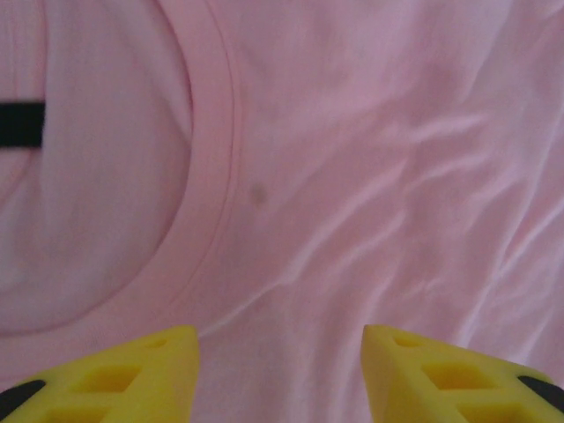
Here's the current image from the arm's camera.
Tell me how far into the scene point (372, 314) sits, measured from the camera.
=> Estimated at 14.7 centimetres.
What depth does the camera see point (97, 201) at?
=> Somewhere near 12.4 centimetres.
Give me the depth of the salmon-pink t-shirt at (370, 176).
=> The salmon-pink t-shirt at (370, 176) sits about 14.5 centimetres away.
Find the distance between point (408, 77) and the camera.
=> 14.7 centimetres.
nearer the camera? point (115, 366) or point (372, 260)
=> It looks like point (115, 366) is nearer.
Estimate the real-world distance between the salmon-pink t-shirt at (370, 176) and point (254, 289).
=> Approximately 6.7 centimetres.
